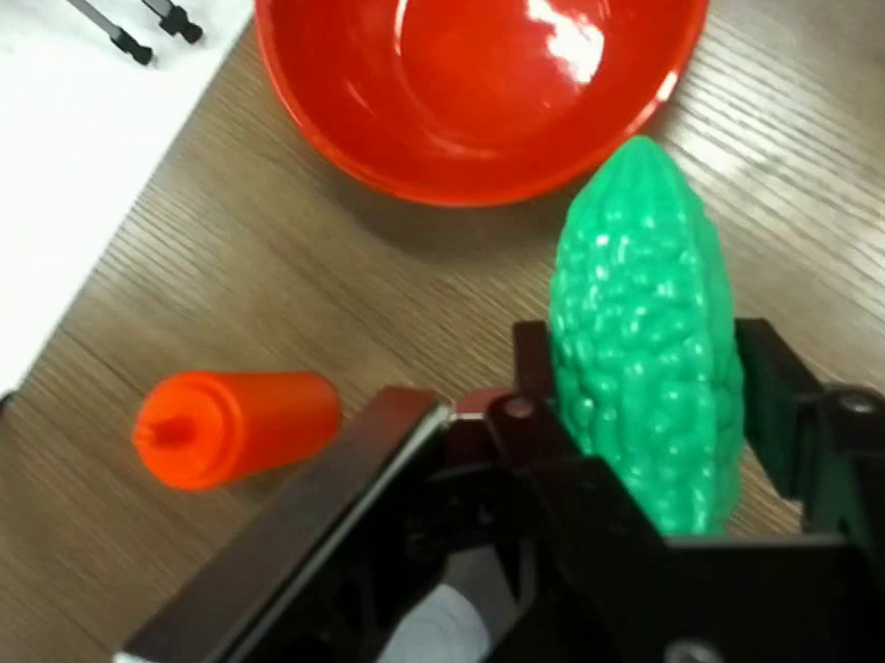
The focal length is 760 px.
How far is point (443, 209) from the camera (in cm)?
31.9
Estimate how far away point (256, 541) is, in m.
0.094
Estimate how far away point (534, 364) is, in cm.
14.6
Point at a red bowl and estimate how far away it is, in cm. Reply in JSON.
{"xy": [478, 37], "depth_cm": 31.8}
